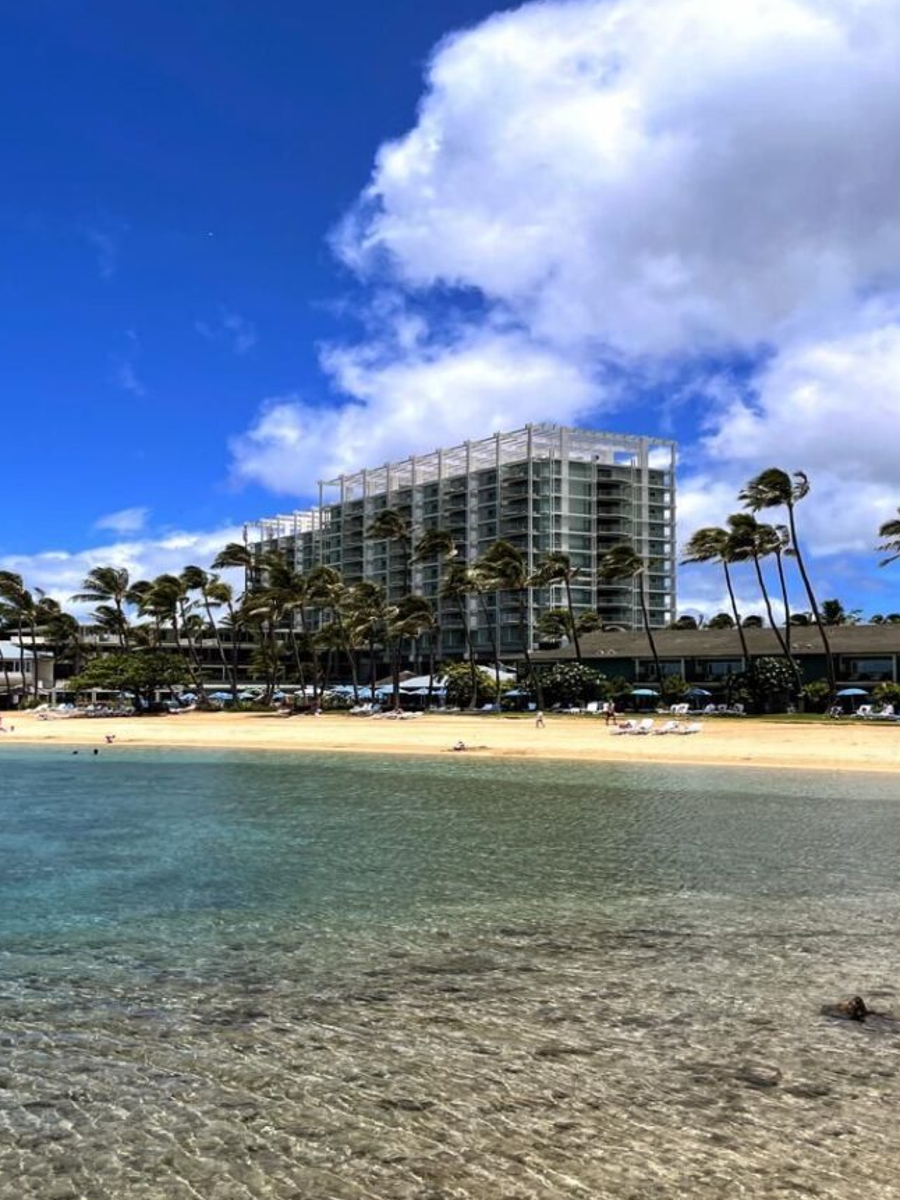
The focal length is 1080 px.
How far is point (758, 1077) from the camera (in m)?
7.848
